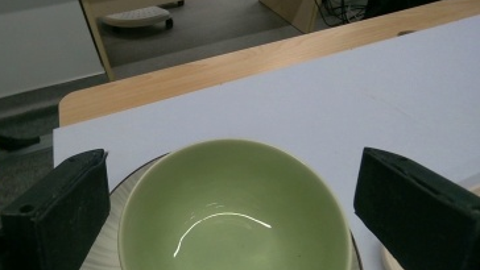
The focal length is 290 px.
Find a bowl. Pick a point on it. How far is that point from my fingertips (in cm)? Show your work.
Where the fingertips would meet: pixel (225, 164), depth ≈ 11.4 cm
Bowl: pixel (234, 232), depth ≈ 20.8 cm
Ahead = object depth - fingertip depth = 20.8 - 11.4 = 9.4 cm
Right of the fingertips ≈ 1.5 cm
Down from the fingertips ≈ 5.6 cm
Straight-line distance = √(ahead² + right² + down²) = √(9.4² + 1.5² + 5.6²) = 11.0 cm
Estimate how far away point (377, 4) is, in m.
1.25
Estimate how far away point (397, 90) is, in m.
0.33
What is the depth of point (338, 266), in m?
0.14
